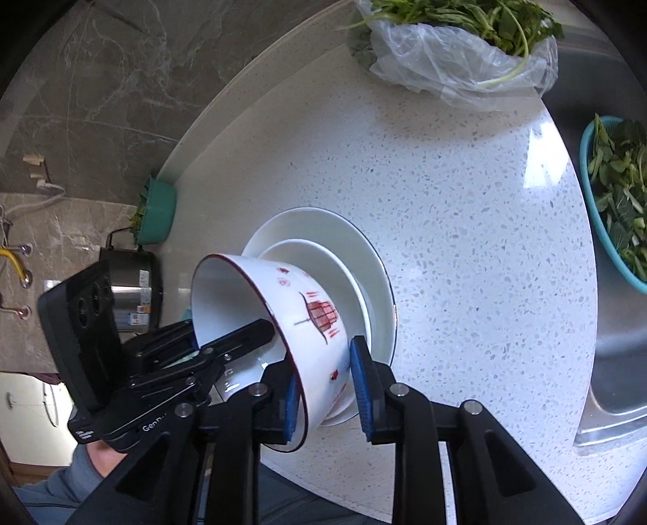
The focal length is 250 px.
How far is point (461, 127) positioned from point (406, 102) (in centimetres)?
5.9

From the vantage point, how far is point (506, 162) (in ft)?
0.42

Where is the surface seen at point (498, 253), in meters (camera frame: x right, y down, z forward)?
(0.117, -0.017, 0.135)

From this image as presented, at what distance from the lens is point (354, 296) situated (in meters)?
0.15

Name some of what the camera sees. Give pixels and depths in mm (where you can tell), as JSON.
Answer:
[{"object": "white plate", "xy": [364, 250], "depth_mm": 145}, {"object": "worktop", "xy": [465, 226], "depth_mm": 150}, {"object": "painted bowl", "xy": [311, 323]}, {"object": "white bowl", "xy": [324, 259]}]

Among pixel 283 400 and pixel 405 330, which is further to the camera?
pixel 405 330

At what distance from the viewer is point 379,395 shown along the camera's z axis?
78mm

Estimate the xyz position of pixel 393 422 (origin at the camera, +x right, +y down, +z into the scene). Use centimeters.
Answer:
(2.3, 4.7, 6.8)

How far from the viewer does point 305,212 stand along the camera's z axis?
16.5cm

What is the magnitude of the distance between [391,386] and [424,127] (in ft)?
0.64

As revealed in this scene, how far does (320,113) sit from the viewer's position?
236 mm

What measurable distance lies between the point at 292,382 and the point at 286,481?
0.904ft

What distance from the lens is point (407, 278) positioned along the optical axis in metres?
0.18

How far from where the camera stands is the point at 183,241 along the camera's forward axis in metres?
0.46

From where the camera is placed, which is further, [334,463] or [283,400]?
[334,463]

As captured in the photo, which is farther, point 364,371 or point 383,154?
point 383,154

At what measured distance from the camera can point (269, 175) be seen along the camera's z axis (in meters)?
0.28

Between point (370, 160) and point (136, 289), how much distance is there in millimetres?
576
